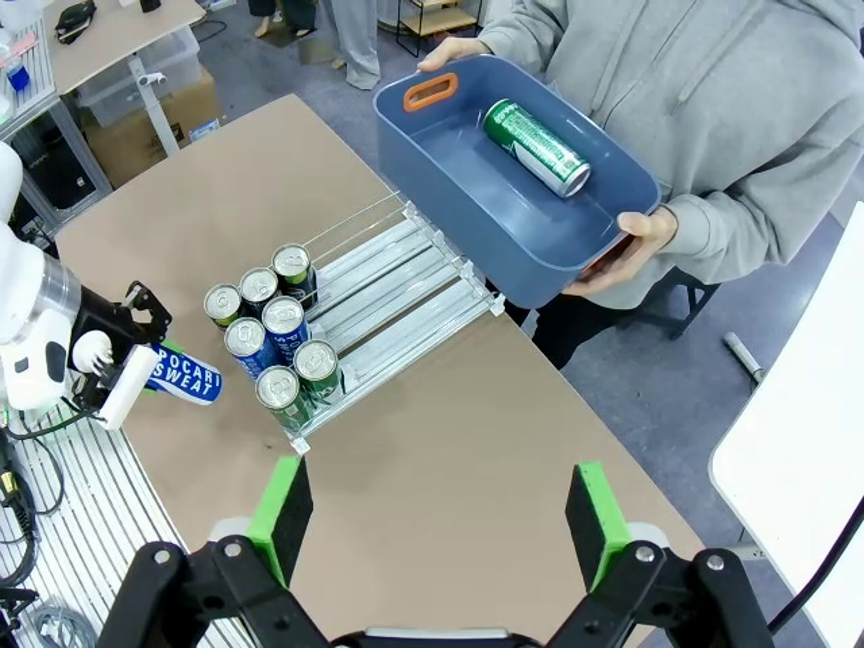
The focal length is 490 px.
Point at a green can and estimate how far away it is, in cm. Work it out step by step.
Location: (316, 361)
Edge pixels: (300, 377), (339, 367)
Apparent size = √((339 − 300)² + (377 − 367)²) = 40 px
True size ≈ 4.7 cm
Distance = focal length × true size / apparent size = 490 × 4.7 / 40 = 57.6 cm
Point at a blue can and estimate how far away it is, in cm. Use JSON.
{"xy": [247, 343], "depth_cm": 55.7}
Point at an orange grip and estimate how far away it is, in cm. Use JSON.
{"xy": [421, 95], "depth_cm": 54.4}
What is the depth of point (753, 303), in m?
1.935
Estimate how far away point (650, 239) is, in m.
0.457
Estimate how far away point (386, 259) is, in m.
0.776
